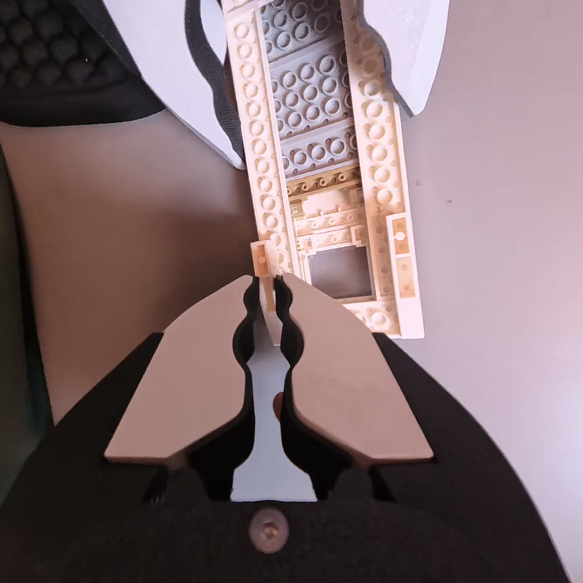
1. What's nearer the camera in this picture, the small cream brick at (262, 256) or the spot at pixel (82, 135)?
small cream brick at (262, 256)
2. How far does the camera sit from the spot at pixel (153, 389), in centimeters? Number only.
7.5
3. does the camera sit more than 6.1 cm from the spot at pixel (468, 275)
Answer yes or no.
yes
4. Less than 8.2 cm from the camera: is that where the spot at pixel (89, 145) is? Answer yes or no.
no
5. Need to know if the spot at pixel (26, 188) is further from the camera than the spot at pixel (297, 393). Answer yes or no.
yes
